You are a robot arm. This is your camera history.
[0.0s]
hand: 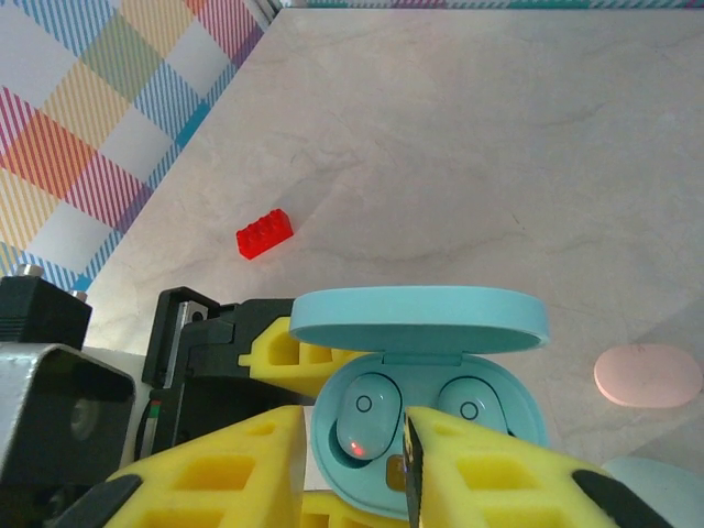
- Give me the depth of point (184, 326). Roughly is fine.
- That's 14 cm.
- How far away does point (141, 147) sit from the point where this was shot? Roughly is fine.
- The depth is 68 cm.
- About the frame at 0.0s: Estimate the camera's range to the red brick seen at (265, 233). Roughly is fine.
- It's about 49 cm away.
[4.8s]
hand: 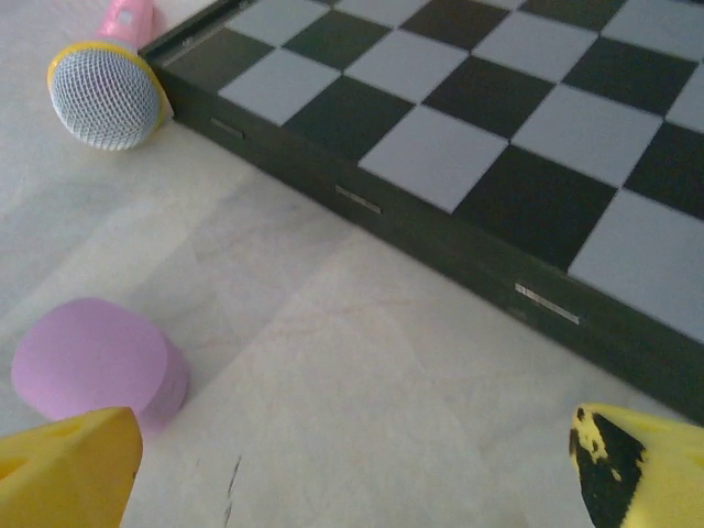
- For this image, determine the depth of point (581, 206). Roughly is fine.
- Depth: 14 cm.
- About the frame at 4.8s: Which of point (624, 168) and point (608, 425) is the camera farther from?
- Point (624, 168) sits farther back.
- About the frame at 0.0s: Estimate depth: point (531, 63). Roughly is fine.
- Close to 46 cm.
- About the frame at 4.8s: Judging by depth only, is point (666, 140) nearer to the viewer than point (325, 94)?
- Yep
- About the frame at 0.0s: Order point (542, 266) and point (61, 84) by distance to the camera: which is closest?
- Point (542, 266) is the nearer one.
